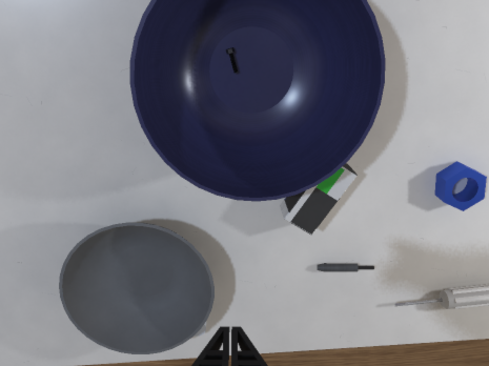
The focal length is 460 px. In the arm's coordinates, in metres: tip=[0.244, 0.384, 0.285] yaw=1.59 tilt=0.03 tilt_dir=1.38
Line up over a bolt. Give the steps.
Bolt: pixel (232, 59)
Spot straight below the gripper: (223, 149)
Offset right in the picture ~ 0.007 m
Offset up in the picture ~ 0.075 m
Picture right, in the arm's axes = (cos(yaw), sin(yaw)) = (cos(1.59), sin(1.59)) = (-0.019, 1.000)
Picture up, in the arm's axes = (-sin(yaw), cos(yaw)) = (-1.000, -0.019)
Move = offset right * picture right + offset up * picture up = 0.007 * (-0.019, 1.000) + 0.075 * (-1.000, -0.019) = (-0.075, 0.006) m
Target = tip + move = (0.244, 0.384) + (-0.075, 0.006) = (0.169, 0.390) m
Distance to move = sqrt((-0.075)**2 + 0.006**2) = 0.075 m
Lined up already (within 0.02 m)? 0.075 >= 0.02, so no
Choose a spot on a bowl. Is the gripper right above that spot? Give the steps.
Bowl: pixel (271, 98)
Spot straight below the gripper: (223, 149)
Offset right in the picture ~ 0.043 m
Offset up in the picture ~ 0.041 m
Picture right, in the arm's axes = (cos(yaw), sin(yaw)) = (cos(1.59), sin(1.59)) = (-0.019, 1.000)
Picture up, in the arm's axes = (-sin(yaw), cos(yaw)) = (-1.000, -0.019)
Move = offset right * picture right + offset up * picture up = 0.043 * (-0.019, 1.000) + 0.041 * (-1.000, -0.019) = (-0.042, 0.042) m
Target = tip + move = (0.244, 0.384) + (-0.042, 0.042) = (0.202, 0.426) m
Distance to move = sqrt((-0.042)**2 + 0.042**2) = 0.059 m
Lined up (within 0.02 m)? 0.059 >= 0.02, so no
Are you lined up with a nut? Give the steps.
Nut: pixel (467, 194)
Spot straight below the gripper: (223, 149)
Offset right in the picture ~ 0.236 m
Offset up in the picture ~ -0.048 m
Picture right, in the arm's axes = (cos(yaw), sin(yaw)) = (cos(1.59), sin(1.59)) = (-0.019, 1.000)
Picture up, in the arm's axes = (-sin(yaw), cos(yaw)) = (-1.000, -0.019)
Move = offset right * picture right + offset up * picture up = 0.236 * (-0.019, 1.000) + (-0.048) * (-1.000, -0.019) = (0.044, 0.237) m
Target = tip + move = (0.244, 0.384) + (0.044, 0.237) = (0.288, 0.621) m
Distance to move = sqrt(0.044**2 + 0.237**2) = 0.241 m
Lined up (within 0.02 m)? 0.241 >= 0.02, so no
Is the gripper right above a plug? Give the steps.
Plug: pixel (342, 267)
Spot straight below the gripper: (223, 149)
Offset right in the picture ~ 0.122 m
Offset up in the picture ~ -0.129 m
Picture right, in the arm's axes = (cos(yaw), sin(yaw)) = (cos(1.59), sin(1.59)) = (-0.019, 1.000)
Picture up, in the arm's axes = (-sin(yaw), cos(yaw)) = (-1.000, -0.019)
Move = offset right * picture right + offset up * picture up = 0.122 * (-0.019, 1.000) + (-0.129) * (-1.000, -0.019) = (0.127, 0.124) m
Target = tip + move = (0.244, 0.384) + (0.127, 0.124) = (0.371, 0.508) m
Distance to move = sqrt(0.127**2 + 0.124**2) = 0.177 m
Lined up (within 0.02 m)? 0.177 >= 0.02, so no
